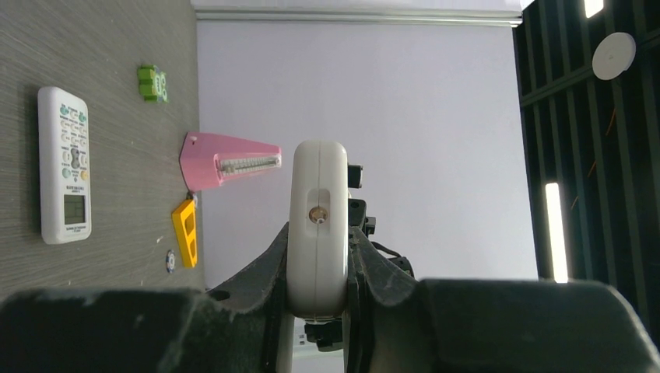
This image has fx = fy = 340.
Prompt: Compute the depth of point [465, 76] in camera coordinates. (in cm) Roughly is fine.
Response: 98 cm

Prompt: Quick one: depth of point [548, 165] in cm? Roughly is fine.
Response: 250 cm

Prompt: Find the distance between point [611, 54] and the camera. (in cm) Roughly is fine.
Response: 188 cm

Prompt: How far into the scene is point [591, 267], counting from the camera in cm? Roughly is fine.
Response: 210 cm

